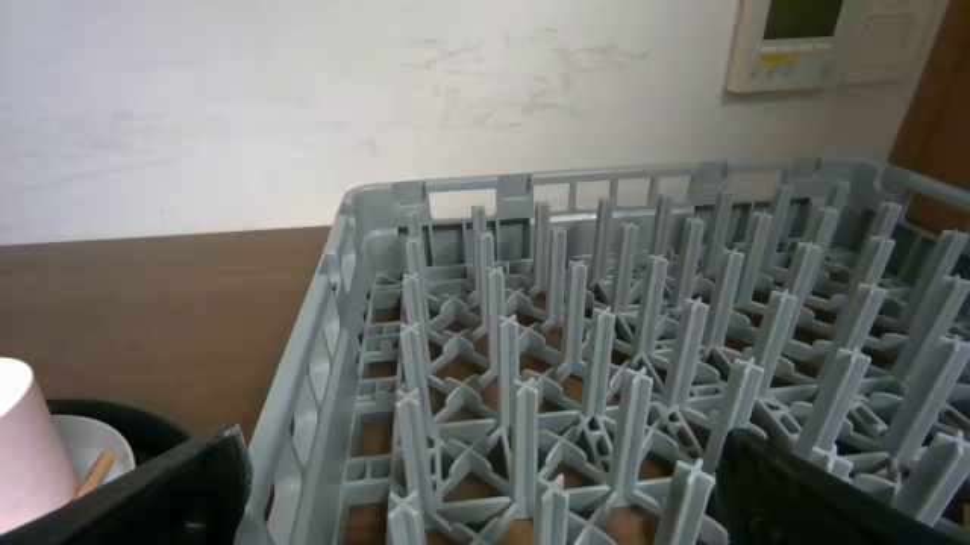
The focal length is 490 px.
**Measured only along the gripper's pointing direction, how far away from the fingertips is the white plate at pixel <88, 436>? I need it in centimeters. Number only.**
15.2

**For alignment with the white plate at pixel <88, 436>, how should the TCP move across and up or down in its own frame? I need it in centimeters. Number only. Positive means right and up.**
(-23.8, -14.2)

